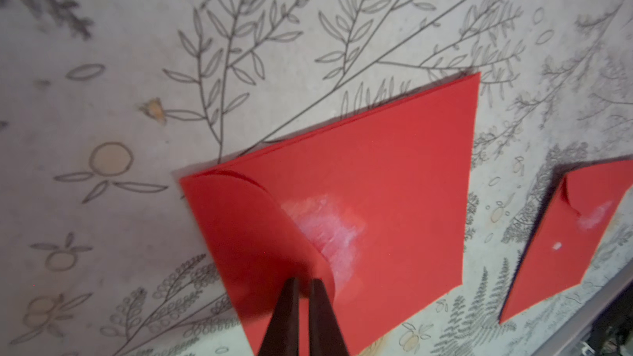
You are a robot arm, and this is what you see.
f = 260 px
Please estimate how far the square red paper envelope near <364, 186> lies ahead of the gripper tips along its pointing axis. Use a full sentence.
The gripper's remaining advance to be level with the square red paper envelope near <364, 186> is 1.3 centimetres.
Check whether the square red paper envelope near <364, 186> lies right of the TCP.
Yes.
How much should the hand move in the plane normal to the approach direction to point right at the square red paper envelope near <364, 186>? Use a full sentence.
The alignment correction needed for the square red paper envelope near <364, 186> in the end effector's frame is 1.9 centimetres to the right and 3.3 centimetres up.
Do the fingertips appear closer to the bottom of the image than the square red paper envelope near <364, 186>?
Yes.
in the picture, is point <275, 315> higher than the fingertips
No.
